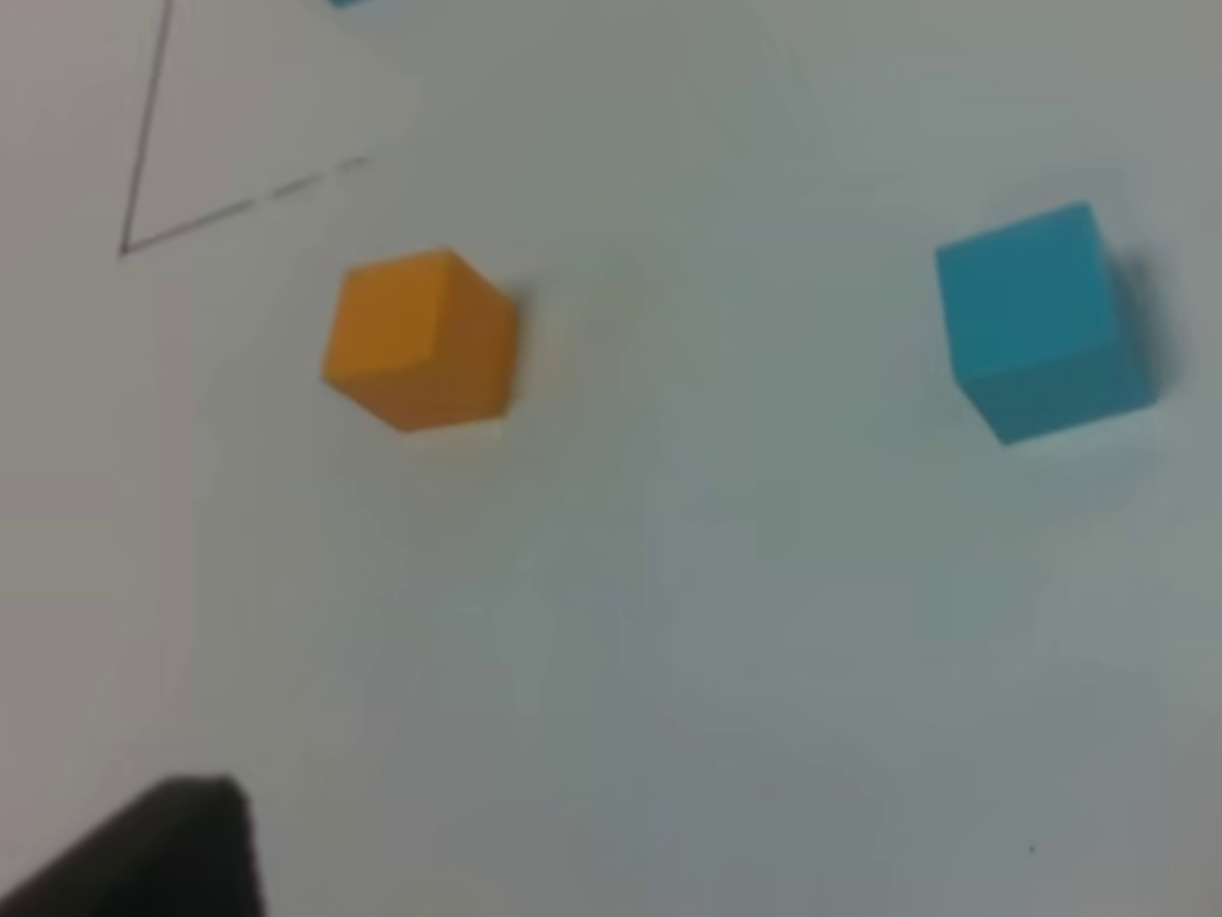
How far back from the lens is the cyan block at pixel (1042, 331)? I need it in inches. About 14 in
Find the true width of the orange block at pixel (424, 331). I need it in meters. About 0.06 m
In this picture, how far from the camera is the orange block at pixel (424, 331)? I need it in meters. About 0.45 m
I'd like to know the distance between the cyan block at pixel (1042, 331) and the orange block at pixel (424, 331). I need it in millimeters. About 189 mm
